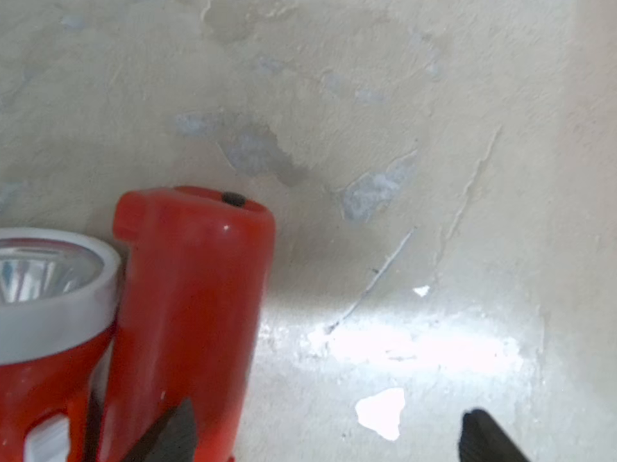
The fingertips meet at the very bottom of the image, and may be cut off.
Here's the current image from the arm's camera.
Prompt: The red flashlight at [198, 236]: left or right of the hand? Tell me briefly.
Response: Left, that's it.

Prompt: The red flashlight at [198, 236] - up or down from the gripper's centerline in the wrist image? Tell me briefly.
Response: Head up to aim at the red flashlight at [198, 236].

Prompt: How far ahead of the fingertips, along the approach axis, is the red flashlight at [198, 236]? A rough figure will do. Tell me briefly.
Response: Roughly 2 centimetres.

